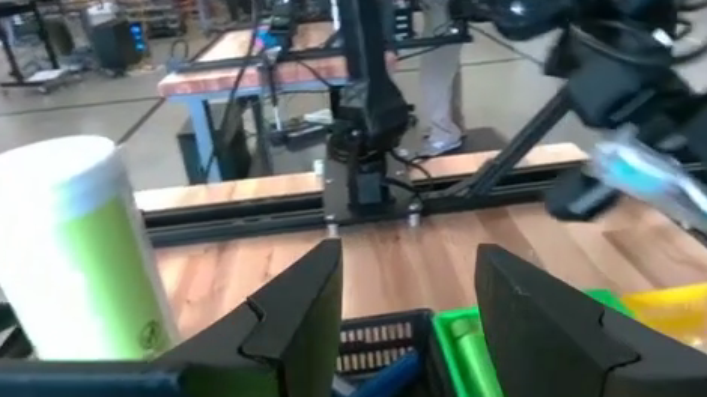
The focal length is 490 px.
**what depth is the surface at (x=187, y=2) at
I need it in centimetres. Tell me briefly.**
From the lens, the surface at (x=187, y=2) is about 476.0 cm away.

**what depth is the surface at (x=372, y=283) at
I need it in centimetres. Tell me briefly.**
From the lens, the surface at (x=372, y=283) is about 55.4 cm away.

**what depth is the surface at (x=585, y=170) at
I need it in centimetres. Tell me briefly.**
From the lens, the surface at (x=585, y=170) is about 37.2 cm away.

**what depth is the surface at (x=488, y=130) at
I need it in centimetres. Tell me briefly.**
From the lens, the surface at (x=488, y=130) is about 311.1 cm away.

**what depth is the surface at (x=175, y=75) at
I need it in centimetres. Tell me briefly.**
From the lens, the surface at (x=175, y=75) is about 176.3 cm away.

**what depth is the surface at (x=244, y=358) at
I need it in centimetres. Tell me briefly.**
From the lens, the surface at (x=244, y=358) is about 6.0 cm away.

